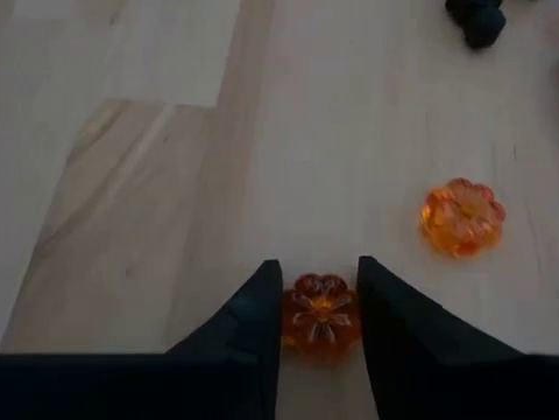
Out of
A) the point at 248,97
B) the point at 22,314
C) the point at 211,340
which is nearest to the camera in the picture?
the point at 211,340

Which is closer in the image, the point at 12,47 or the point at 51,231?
the point at 51,231

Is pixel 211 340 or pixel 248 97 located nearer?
pixel 211 340

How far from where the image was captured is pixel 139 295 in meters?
0.10

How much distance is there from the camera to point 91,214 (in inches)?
4.35

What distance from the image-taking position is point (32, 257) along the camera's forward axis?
4.20 inches

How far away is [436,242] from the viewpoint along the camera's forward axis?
0.11 m

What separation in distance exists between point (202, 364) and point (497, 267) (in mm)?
99

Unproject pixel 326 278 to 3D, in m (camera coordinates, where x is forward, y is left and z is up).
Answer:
(0.100, -0.012, -0.018)

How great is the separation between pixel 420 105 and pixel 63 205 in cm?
11.6

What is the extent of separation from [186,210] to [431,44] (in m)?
0.10

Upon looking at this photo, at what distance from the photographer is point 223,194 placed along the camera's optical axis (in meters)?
0.11

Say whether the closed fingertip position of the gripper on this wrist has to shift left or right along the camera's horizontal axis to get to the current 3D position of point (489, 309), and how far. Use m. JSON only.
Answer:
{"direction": "right", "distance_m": 0.048}

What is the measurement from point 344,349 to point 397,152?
0.06m

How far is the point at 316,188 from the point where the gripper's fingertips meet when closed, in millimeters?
26

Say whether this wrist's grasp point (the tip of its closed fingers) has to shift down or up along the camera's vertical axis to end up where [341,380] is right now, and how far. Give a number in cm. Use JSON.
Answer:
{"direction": "down", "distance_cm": 2.4}

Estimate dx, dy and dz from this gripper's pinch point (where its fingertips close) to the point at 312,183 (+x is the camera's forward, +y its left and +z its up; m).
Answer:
(0.005, 0.000, 0.027)

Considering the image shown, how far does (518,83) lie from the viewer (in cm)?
12.8

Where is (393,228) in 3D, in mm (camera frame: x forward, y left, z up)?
(110, -33, -5)

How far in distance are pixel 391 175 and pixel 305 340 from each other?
0.06 meters

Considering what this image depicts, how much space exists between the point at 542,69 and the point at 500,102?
22 millimetres

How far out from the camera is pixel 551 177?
11.6 centimetres

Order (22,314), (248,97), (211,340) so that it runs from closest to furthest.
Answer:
(211,340) < (22,314) < (248,97)

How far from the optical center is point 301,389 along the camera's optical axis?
0.314 ft

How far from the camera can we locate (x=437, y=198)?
0.348 feet

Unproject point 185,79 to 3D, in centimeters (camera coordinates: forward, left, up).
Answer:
(12.8, 3.2, 4.4)
